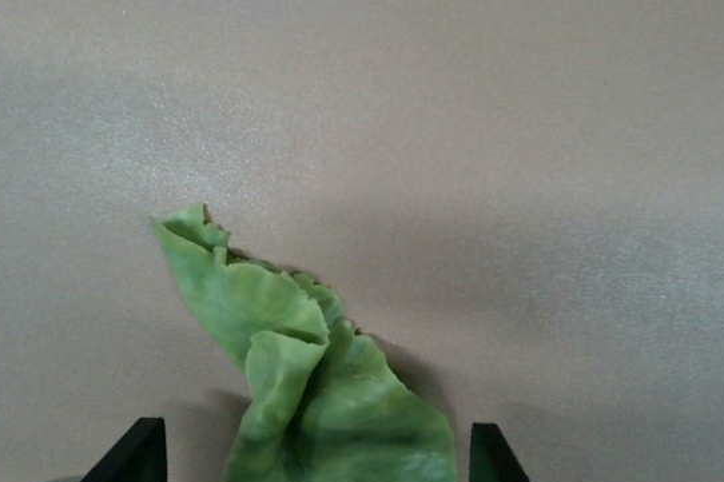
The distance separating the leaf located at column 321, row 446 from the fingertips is 0.001 meters.
